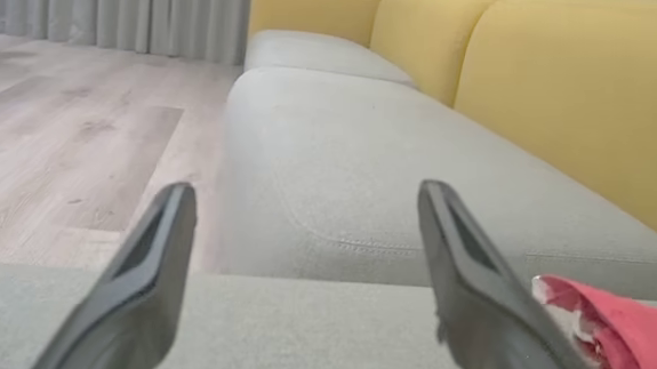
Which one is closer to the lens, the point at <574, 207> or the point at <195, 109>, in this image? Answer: the point at <574, 207>
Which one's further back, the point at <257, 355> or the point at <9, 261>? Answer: the point at <9, 261>
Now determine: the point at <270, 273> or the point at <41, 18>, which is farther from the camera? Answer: the point at <41, 18>
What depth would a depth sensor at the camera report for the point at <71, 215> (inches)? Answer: 50.3 inches
